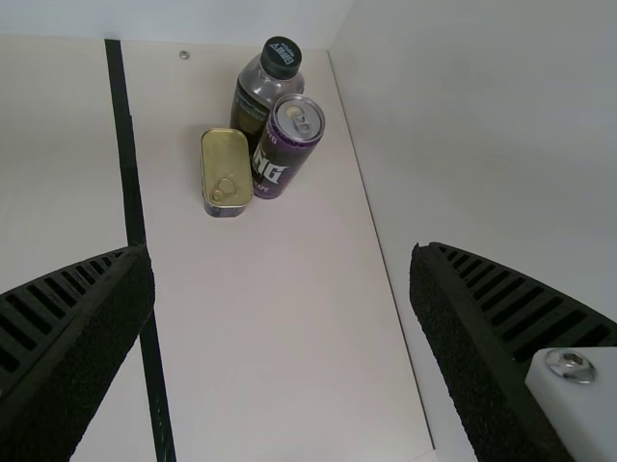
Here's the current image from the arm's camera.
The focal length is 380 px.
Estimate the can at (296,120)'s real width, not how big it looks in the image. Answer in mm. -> 50 mm.
